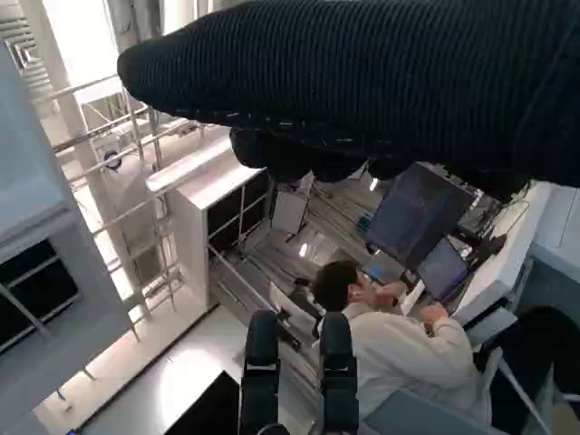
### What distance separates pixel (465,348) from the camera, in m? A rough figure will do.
0.96 m

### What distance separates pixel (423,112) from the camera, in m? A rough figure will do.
0.06 m

